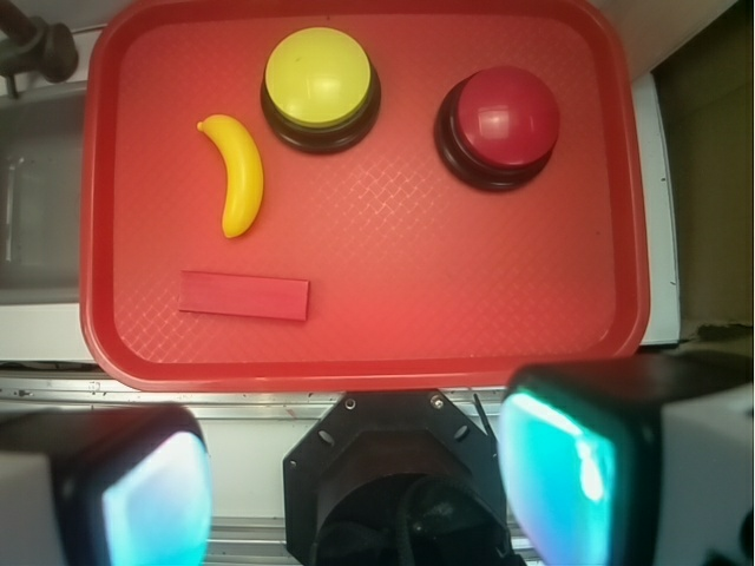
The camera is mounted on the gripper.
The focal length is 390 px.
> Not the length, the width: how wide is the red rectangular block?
2.8 centimetres
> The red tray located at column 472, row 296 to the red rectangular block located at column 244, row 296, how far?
16.5 centimetres
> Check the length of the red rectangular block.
9.2 centimetres
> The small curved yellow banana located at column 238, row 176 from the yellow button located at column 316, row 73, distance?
8.6 centimetres
